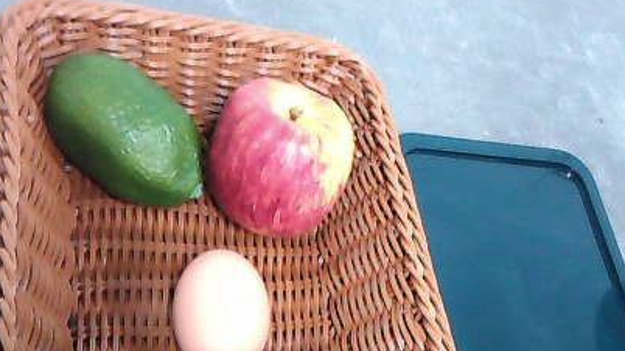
1. Is the apple at (x=283, y=139) small enough across to fit a 20 centimetres opening?
Yes.
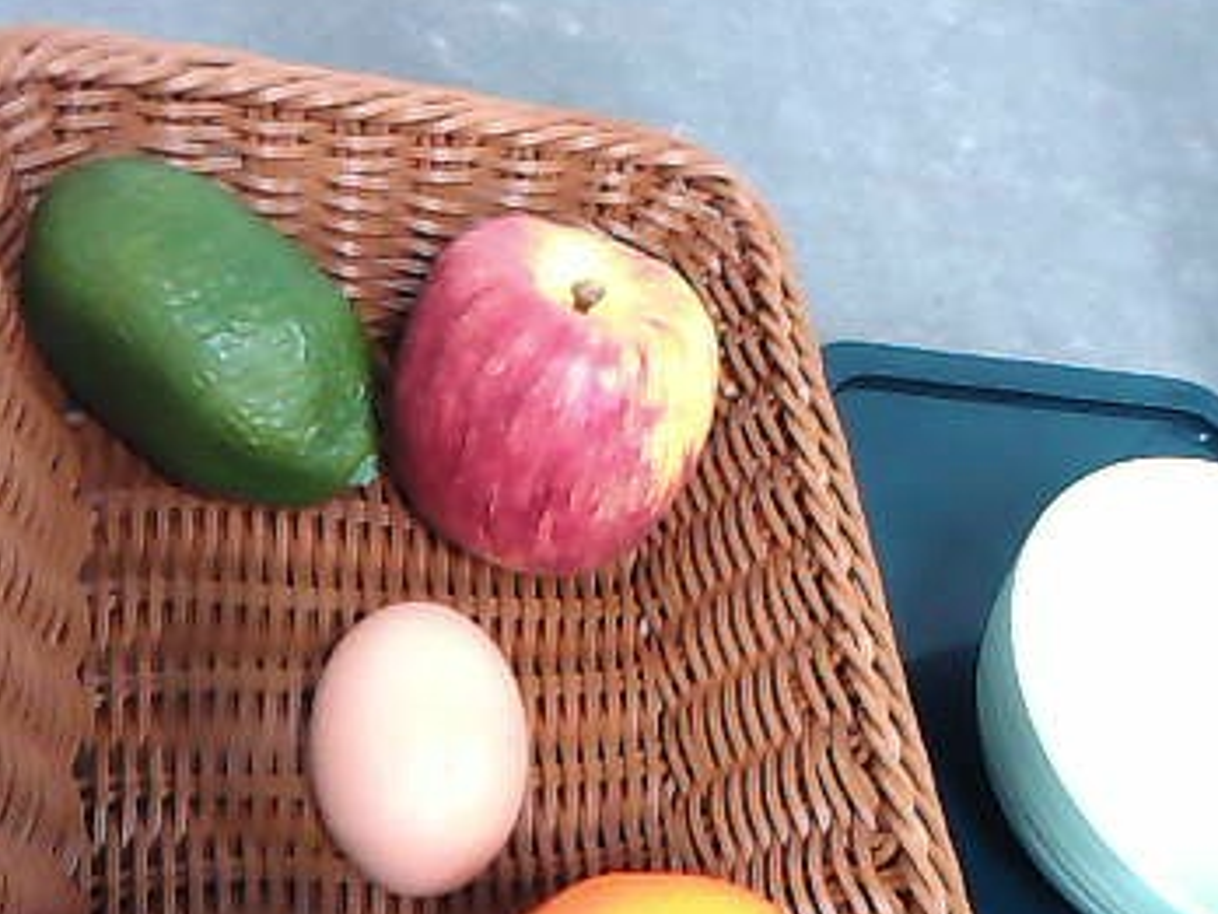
2. Is the egg small enough across to fit a 9 centimetres opening?
Yes.
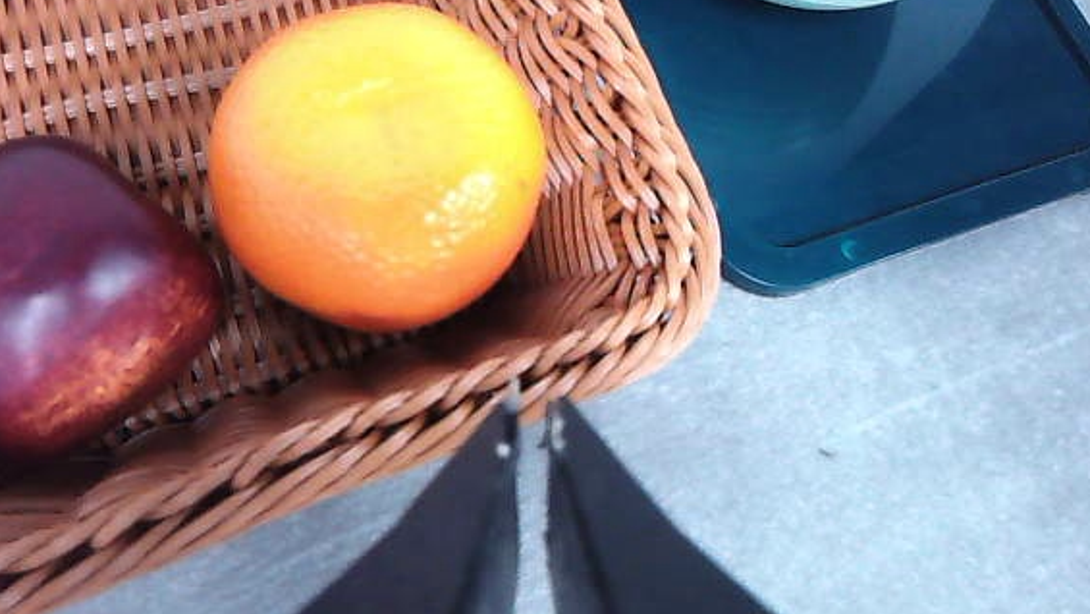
3. Is the orange small enough across to fit a 5 centimetres opening?
No.
